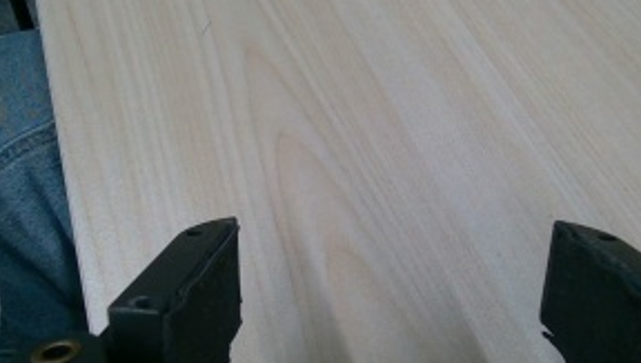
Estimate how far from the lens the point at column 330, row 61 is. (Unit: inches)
6.9 in
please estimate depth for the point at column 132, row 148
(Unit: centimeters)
16.1 cm
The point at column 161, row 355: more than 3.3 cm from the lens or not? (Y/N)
Y
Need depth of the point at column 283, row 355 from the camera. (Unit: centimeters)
12.4 cm
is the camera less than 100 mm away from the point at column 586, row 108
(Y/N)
N
